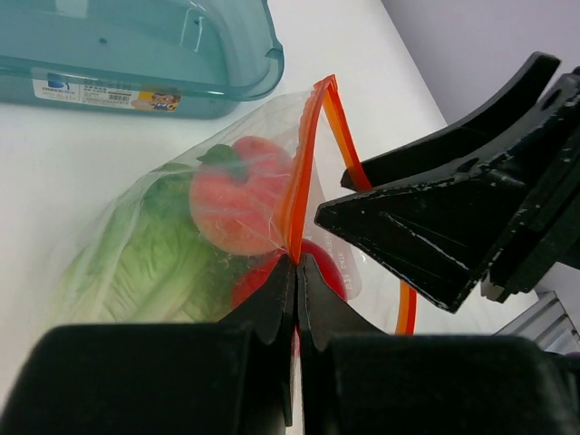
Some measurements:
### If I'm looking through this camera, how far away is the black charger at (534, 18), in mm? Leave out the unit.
not found

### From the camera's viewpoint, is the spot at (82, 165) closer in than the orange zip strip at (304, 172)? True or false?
false

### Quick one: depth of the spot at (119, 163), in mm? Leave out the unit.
356

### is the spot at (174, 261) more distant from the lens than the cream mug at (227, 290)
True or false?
not found

